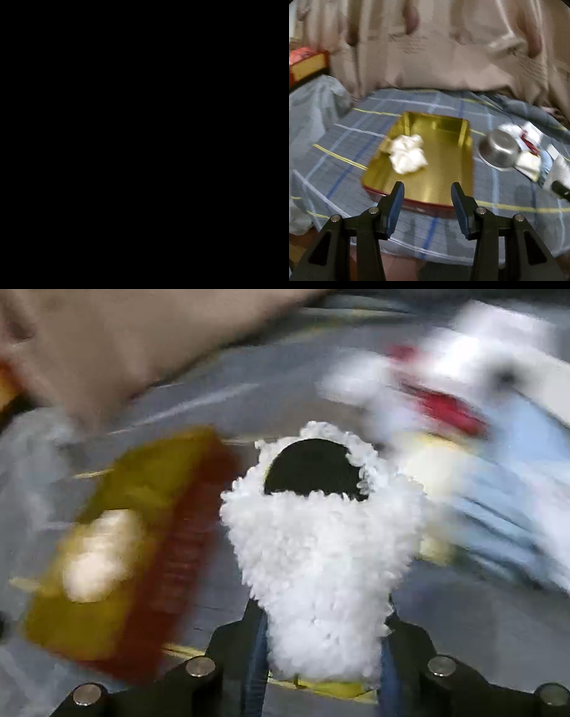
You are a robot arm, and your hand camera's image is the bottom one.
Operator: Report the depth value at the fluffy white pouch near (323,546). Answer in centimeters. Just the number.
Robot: 10.3
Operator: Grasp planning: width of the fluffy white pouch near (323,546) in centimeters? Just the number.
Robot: 5.3
